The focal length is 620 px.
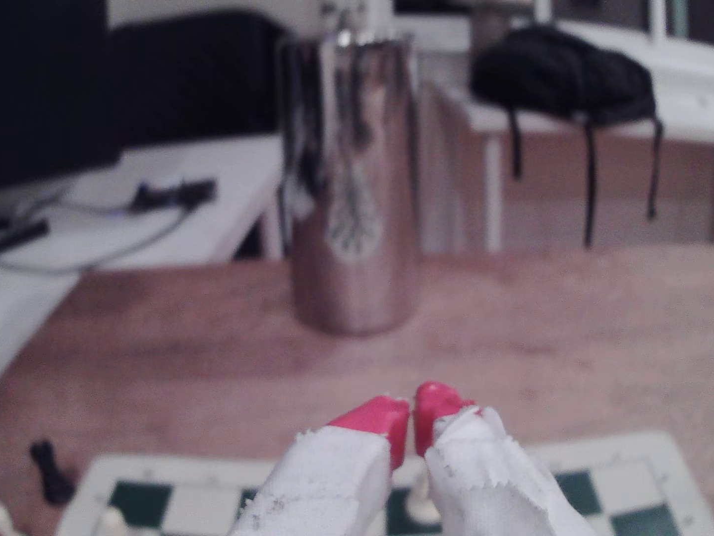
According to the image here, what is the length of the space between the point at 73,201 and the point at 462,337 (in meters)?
0.541

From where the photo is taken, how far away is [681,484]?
0.247 metres

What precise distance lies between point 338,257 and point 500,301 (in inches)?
4.90

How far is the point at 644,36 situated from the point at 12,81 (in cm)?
167.9

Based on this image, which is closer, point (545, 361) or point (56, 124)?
point (545, 361)

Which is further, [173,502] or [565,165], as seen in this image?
[565,165]

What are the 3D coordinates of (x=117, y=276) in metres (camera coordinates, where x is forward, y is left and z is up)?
(0.473, 0.197, -0.006)

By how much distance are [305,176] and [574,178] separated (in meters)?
1.471

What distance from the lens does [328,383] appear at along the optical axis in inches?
13.55

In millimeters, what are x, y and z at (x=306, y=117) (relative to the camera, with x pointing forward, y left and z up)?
(348, 29, 88)

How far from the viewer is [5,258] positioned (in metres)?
0.551

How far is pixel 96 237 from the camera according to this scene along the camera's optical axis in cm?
57.3

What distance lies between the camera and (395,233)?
1.234 ft

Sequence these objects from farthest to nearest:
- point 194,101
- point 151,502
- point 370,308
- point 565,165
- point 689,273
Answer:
point 565,165 > point 194,101 > point 689,273 > point 370,308 > point 151,502

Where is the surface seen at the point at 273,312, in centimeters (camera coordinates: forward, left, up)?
(41.6, 5.7, -3.1)

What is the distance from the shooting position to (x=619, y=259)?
18.47 inches

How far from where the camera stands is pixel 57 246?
0.564 meters

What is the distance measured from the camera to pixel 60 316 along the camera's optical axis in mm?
417

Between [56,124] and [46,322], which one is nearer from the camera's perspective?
[46,322]

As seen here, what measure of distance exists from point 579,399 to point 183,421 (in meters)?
0.220

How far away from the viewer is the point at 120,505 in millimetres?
256

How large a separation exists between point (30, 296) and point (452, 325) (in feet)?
1.195

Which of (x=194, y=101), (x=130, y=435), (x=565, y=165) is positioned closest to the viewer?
(x=130, y=435)
